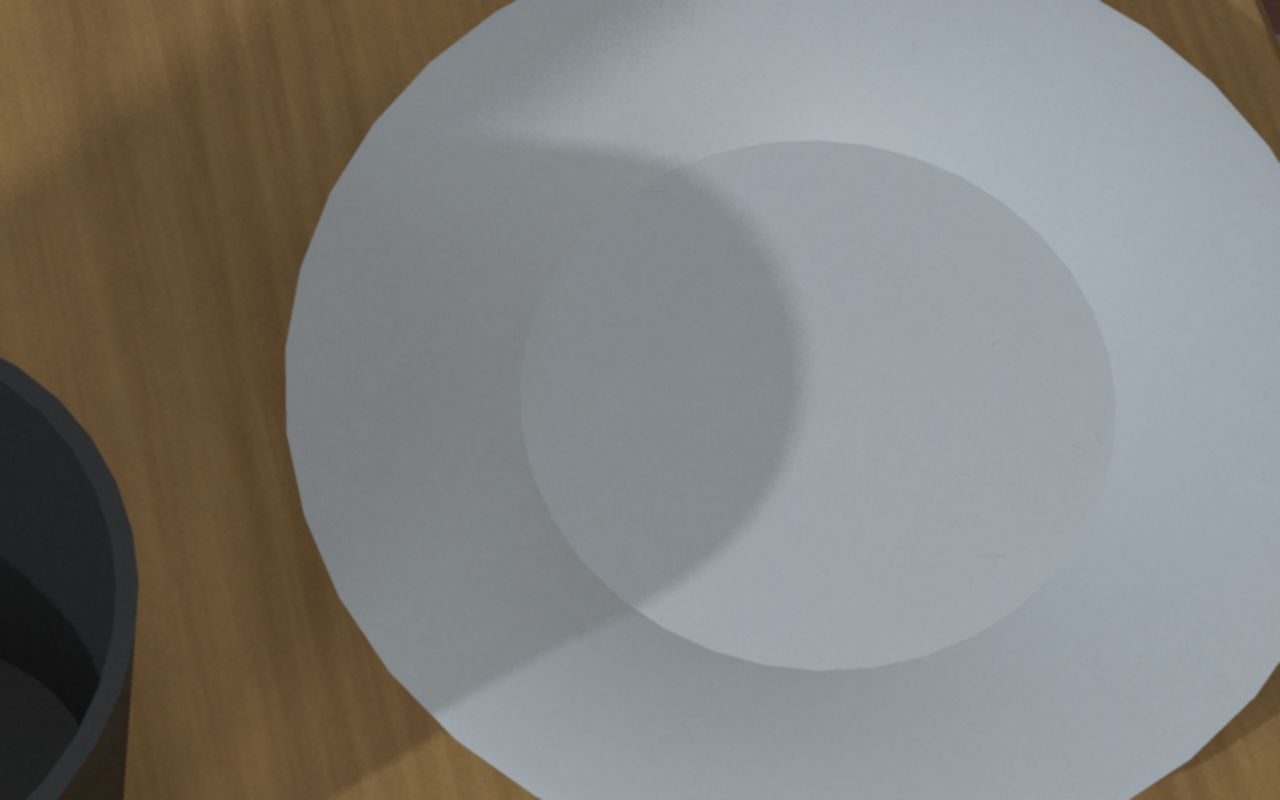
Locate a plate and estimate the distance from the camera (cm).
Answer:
(804,399), 52.4 cm

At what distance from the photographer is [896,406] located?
524 mm

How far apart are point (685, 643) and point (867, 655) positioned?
1.14 inches

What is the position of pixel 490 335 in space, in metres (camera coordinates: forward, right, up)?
(0.526, -0.025, 0.011)

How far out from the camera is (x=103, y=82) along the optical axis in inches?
21.88

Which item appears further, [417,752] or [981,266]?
[981,266]

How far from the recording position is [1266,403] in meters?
0.515

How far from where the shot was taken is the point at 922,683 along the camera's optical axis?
1.635 feet

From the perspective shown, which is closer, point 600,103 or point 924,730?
point 924,730

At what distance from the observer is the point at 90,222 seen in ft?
1.781

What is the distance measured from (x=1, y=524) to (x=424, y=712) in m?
0.077

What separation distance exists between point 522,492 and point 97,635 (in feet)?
0.277

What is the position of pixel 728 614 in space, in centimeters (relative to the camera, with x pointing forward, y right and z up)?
(50.6, 1.4, -3.4)

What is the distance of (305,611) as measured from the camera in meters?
0.510

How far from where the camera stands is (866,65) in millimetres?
547

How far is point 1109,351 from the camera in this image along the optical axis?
0.529 m

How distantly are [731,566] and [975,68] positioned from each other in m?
0.101
